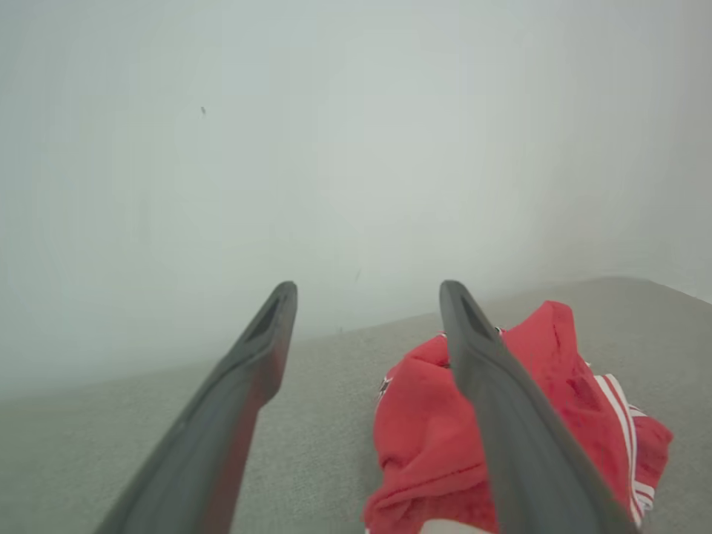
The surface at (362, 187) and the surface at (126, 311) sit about 35.8 centimeters from each other.
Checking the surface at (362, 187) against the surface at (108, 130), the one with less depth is the surface at (108, 130).
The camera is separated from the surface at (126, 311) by 46.7 centimeters.
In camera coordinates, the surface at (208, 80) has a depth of 42.0 centimeters.
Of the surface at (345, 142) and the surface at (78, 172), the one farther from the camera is the surface at (345, 142).
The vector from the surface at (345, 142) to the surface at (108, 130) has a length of 27.7 centimeters.
